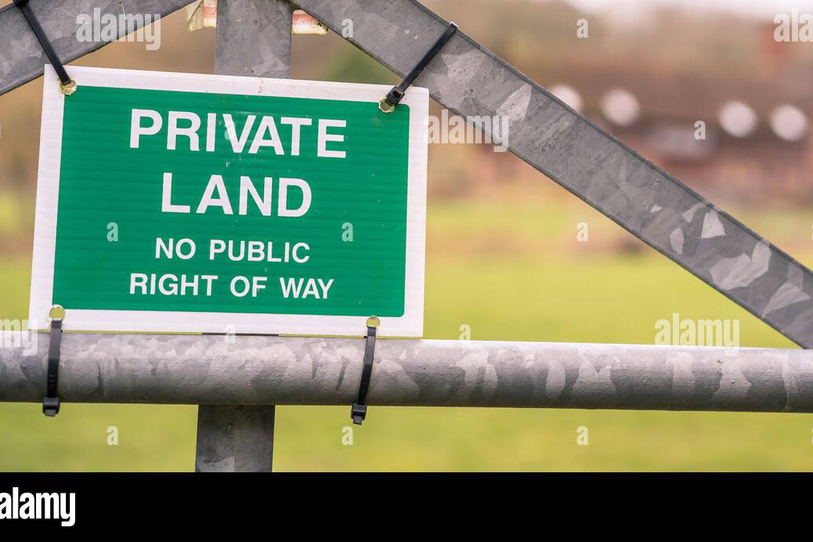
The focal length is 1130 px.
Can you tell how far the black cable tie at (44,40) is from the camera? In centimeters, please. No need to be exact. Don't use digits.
seventy-seven centimetres

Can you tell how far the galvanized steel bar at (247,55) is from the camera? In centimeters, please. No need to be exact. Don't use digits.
eighty centimetres

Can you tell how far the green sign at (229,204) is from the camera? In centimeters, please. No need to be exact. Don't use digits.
seventy-eight centimetres

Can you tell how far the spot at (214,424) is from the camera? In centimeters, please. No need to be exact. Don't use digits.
eighty centimetres

